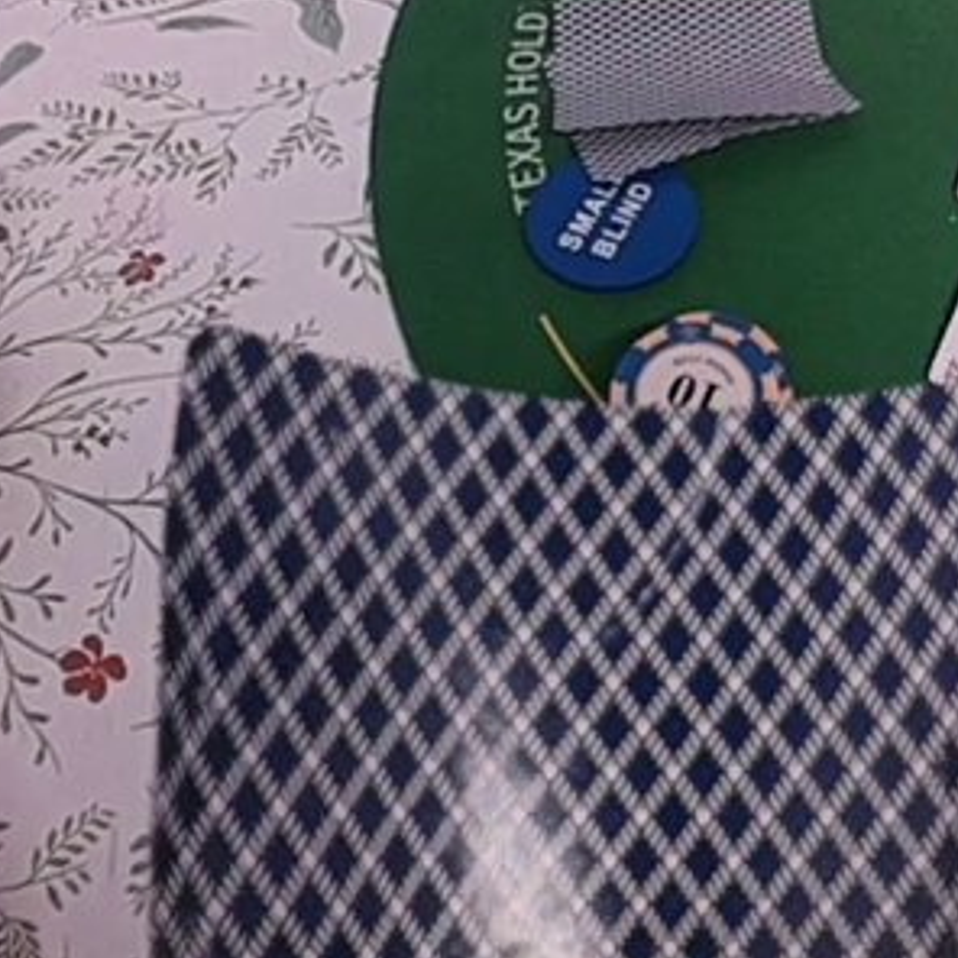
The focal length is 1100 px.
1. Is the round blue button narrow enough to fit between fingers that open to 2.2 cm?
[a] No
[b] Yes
a
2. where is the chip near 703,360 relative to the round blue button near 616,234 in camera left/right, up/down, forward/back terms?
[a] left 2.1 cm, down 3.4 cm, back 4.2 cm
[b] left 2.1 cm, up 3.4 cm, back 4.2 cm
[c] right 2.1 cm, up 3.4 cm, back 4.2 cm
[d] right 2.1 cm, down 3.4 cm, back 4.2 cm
d
